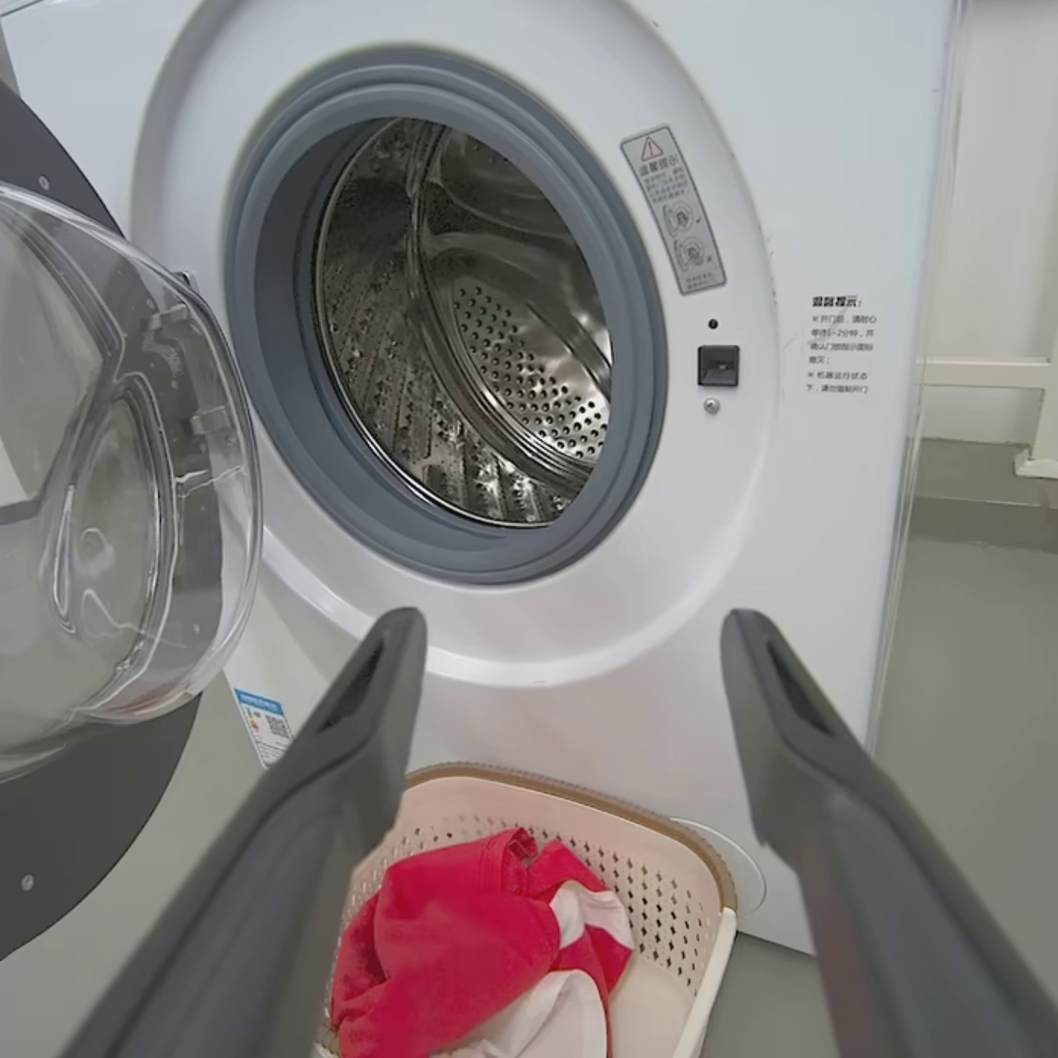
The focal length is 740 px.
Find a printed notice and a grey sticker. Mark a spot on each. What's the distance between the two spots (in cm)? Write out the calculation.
Printed notice: at (836, 356), depth: about 37.4 cm
Grey sticker: at (654, 155), depth: about 38.7 cm
Difference in the image plane: about 14.2 cm
Depth difference = 38.7 - 37.4 = 1.3 cm
Straight-line distance = sqrt(difference in the image plane^2 + depth difference^2) = sqrt(14.2^2 + 1.3^2) = 14.3 cm
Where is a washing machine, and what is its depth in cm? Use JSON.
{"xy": [471, 368], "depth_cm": 93.7}
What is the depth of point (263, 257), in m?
0.55
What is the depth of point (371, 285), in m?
0.82
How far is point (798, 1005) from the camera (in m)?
0.58
